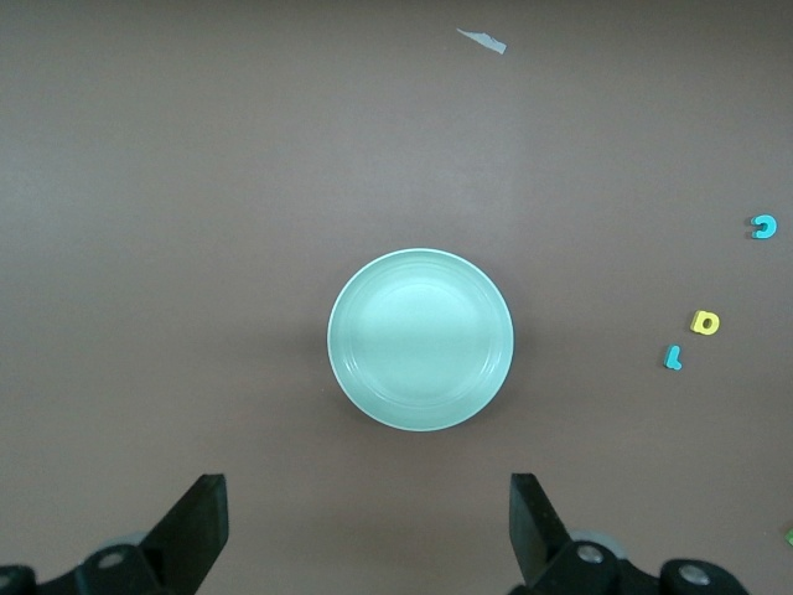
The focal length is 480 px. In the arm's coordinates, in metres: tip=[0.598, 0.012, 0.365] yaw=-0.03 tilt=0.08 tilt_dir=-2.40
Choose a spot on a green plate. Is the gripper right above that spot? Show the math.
Green plate: pixel (419, 327)
Where the gripper would land: (409, 312)
Gap right in the picture ≈ 0.011 m
Gap up in the picture ≈ -0.018 m
Picture right, in the arm's axes = (cos(yaw), sin(yaw)) = (cos(-0.03), sin(-0.03)) = (1.000, -0.030)
Picture up, in the arm's axes = (-sin(yaw), cos(yaw)) = (0.030, 1.000)
Move = gap right * picture right + gap up * picture up = 0.011 * (1.000, -0.030) + (-0.018) * (0.030, 1.000) = (0.010, -0.018) m
Goal = tip + move = (0.598, 0.012) + (0.010, -0.018) = (0.608, -0.006) m
Length of the move = sqrt(0.010^2 + (-0.018)^2) = 0.021 m
Lined up (within 0.02 m)? 0.021 >= 0.02, so no
